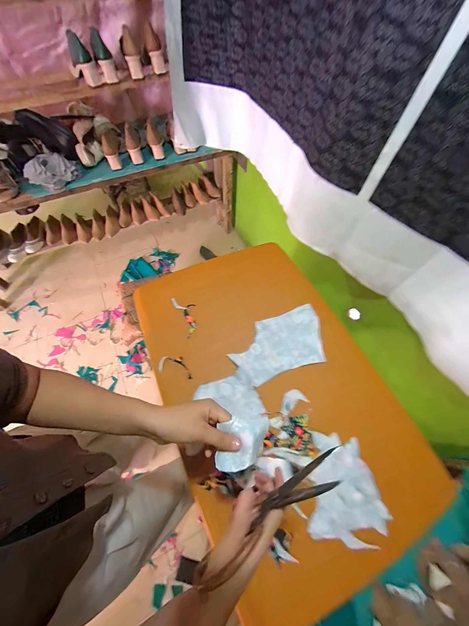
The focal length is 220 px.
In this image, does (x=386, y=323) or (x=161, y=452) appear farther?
(x=161, y=452)

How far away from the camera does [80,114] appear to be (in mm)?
1001

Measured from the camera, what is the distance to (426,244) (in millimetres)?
559

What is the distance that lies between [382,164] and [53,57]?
1.339m

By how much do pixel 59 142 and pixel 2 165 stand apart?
0.254 meters

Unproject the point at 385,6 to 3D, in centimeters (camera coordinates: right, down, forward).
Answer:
(26.6, -54.0, 39.1)

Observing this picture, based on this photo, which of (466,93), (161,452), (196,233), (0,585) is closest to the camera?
(0,585)

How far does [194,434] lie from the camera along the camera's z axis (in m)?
0.272

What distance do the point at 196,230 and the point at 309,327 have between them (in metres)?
1.346

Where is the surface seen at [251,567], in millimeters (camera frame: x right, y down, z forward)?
(17, 258, 225)

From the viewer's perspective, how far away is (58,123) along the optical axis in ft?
3.067

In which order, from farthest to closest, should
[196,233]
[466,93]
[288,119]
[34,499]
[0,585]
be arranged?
[196,233] → [288,119] → [466,93] → [34,499] → [0,585]

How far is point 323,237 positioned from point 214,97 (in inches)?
33.38

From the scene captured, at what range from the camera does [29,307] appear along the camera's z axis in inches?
51.95

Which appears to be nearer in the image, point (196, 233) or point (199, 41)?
point (199, 41)

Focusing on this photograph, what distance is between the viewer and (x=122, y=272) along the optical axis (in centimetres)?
144.3

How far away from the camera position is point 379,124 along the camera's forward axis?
0.492 metres

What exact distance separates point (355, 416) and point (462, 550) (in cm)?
38.1

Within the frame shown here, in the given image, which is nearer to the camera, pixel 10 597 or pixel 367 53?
pixel 10 597

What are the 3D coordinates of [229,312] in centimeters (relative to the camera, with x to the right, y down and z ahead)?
(-2.1, -0.3, 86.1)

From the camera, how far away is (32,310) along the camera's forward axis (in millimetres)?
1314

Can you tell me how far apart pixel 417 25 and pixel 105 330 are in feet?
5.001

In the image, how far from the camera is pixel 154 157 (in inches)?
41.39
